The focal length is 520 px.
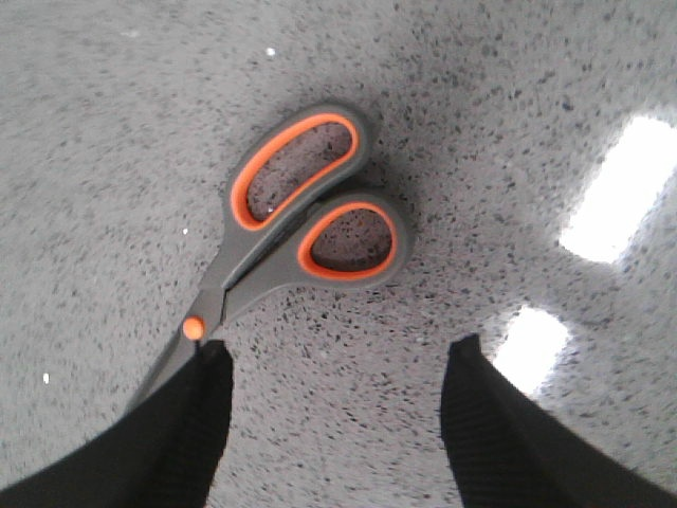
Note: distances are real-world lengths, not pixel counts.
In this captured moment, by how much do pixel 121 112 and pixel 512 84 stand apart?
0.568 ft

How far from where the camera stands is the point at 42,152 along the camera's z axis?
0.856 feet

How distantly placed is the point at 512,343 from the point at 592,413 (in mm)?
38

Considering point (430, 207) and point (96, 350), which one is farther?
point (96, 350)

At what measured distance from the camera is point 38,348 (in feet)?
0.909

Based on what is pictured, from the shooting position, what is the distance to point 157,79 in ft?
0.779

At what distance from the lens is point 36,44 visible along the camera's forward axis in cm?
25.5

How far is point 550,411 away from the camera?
0.205 m

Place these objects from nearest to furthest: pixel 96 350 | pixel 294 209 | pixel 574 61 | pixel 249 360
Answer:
pixel 574 61 < pixel 294 209 < pixel 249 360 < pixel 96 350

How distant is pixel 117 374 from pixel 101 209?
0.273ft

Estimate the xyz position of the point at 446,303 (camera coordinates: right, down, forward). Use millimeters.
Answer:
(44, 28, 211)

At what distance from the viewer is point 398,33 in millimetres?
204

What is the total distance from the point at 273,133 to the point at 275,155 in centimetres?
1.4

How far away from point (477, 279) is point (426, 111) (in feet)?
0.227

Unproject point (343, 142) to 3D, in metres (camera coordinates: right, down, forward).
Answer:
(0.002, -0.038, 0.216)

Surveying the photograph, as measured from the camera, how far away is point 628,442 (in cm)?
19.8

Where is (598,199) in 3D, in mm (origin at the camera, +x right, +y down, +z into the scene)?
(94, -12, 190)

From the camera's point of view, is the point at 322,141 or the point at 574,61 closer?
the point at 574,61

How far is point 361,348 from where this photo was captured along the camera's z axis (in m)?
0.225

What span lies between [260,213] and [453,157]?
0.284 feet

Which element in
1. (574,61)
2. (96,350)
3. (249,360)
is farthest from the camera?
(96,350)

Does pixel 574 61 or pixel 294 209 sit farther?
pixel 294 209

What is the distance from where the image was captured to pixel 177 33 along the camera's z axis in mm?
232
